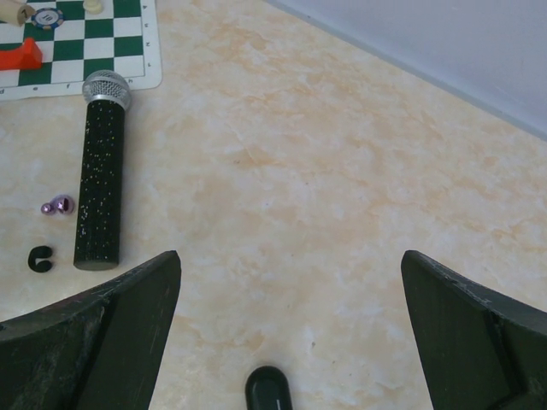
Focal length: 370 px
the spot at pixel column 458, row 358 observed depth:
9.4 centimeters.
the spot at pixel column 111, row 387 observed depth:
9.5 centimeters.
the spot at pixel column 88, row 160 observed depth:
39.9 centimeters.
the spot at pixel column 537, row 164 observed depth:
47.1 centimeters.
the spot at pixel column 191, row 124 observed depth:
46.6 centimeters.
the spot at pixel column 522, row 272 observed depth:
40.5 centimeters.
